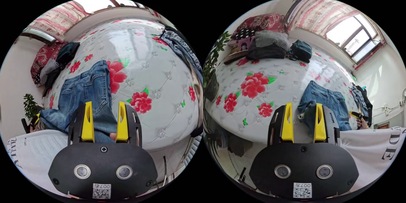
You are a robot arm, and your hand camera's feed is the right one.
Does the surface at <327, 53> fall at a range of less than 2.5 m from the camera? (Y/N) -> Y
What is the depth value of the surface at <269, 85>, in m? -> 0.356 m.
Which object, the surface at <307, 71> or the surface at <276, 85>, has more distance to the camera? -> The surface at <307, 71> is the more distant one.
Out of the surface at <289, 61> and the surface at <334, 148>, which is closer in? -> The surface at <334, 148> is nearer.
Estimate the real-world distance between the surface at <269, 85> and the surface at <256, 79>. Use m. -> Estimated: 0.118 m.
Distance of the surface at <276, 85> relative to the surface at <289, 61>, in m? -> About 0.364 m, straight-line.
